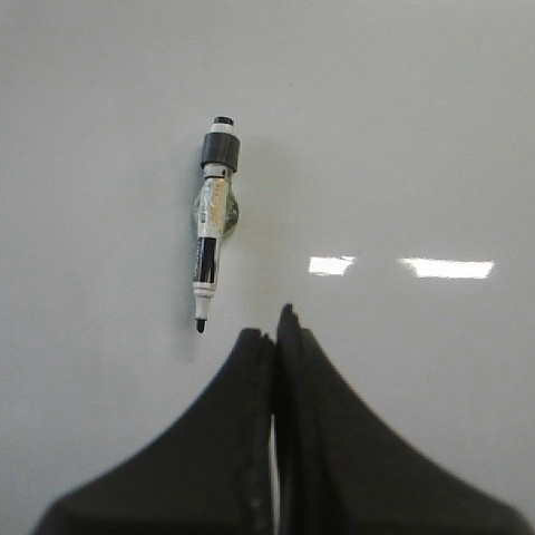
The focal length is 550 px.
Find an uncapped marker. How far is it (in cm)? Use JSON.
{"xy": [213, 229], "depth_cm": 32.3}
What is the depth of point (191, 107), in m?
0.385
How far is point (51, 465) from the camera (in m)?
0.352
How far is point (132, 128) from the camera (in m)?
0.382
